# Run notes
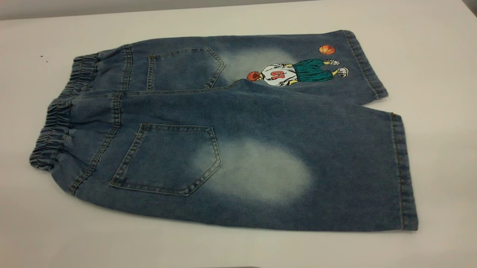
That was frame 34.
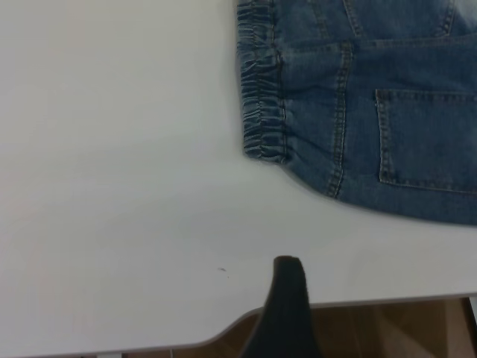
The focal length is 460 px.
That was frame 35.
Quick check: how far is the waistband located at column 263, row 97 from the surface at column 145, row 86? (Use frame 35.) About 11.1 centimeters
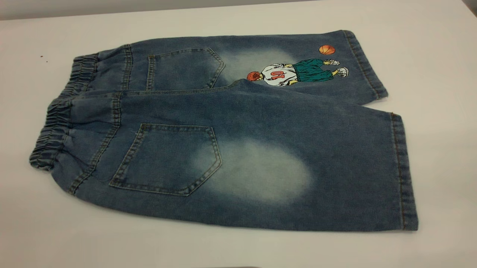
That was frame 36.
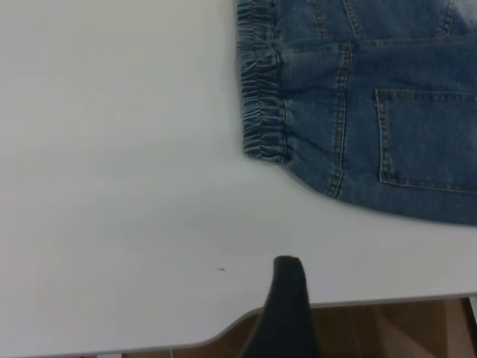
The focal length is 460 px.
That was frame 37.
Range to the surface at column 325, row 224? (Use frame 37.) About 37.5 centimeters
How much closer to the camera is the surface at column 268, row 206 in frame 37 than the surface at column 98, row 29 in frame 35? 7.1 centimeters
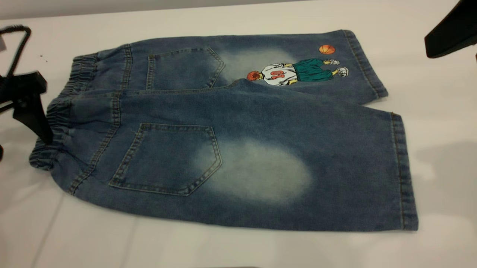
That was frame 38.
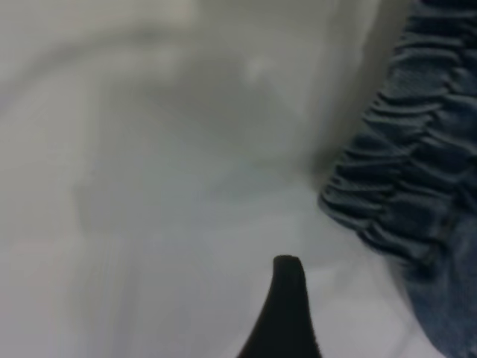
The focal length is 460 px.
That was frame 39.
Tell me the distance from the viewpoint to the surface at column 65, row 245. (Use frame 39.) About 24.1 centimeters
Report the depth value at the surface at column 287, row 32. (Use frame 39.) About 22.5 centimeters
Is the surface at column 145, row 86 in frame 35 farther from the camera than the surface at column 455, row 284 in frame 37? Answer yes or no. Yes
